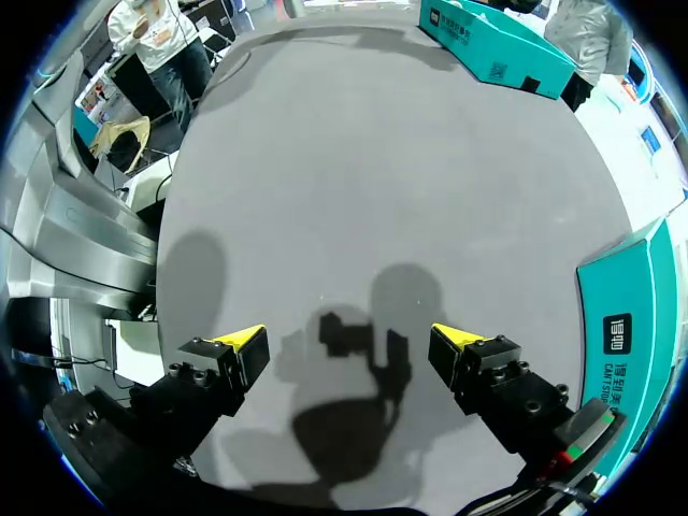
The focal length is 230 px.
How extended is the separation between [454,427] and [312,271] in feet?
0.799

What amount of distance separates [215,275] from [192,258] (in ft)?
0.165

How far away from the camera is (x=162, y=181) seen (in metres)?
0.578

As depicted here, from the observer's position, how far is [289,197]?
0.878 ft

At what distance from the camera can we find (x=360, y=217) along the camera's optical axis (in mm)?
252

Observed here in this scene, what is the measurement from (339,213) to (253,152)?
0.562ft

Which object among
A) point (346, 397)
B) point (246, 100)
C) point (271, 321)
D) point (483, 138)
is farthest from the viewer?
point (246, 100)

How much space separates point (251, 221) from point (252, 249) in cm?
3.7

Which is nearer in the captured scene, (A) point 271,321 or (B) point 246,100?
(A) point 271,321

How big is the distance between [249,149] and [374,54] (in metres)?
0.351

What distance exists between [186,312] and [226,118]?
340mm

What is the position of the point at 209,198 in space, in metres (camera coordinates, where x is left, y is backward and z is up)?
(0.201, -0.280, 0.071)

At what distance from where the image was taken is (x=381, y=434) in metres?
0.181

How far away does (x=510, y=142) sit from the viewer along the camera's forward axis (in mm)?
272

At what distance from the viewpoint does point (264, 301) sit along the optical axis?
0.233 m

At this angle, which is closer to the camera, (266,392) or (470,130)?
(266,392)

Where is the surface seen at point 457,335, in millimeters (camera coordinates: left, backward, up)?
(-49, -88, -40)

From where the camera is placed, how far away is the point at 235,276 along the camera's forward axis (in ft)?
0.798

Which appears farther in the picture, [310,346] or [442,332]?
[310,346]

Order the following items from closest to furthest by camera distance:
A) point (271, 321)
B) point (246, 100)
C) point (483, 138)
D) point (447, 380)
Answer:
point (447, 380), point (271, 321), point (483, 138), point (246, 100)

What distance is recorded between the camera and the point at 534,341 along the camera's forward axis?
191 mm

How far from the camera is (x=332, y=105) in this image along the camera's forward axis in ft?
1.024

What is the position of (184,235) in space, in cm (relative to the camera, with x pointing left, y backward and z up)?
(23.6, -26.6, 1.7)
